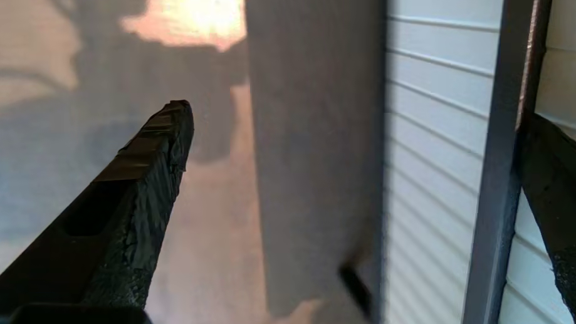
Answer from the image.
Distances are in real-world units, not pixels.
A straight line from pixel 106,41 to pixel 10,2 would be sixty-eight millimetres long.
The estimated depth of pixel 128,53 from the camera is three hundred thirty-eight millimetres.
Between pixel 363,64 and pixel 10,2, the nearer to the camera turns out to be pixel 10,2.
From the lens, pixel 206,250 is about four hundred twenty-two millimetres away.
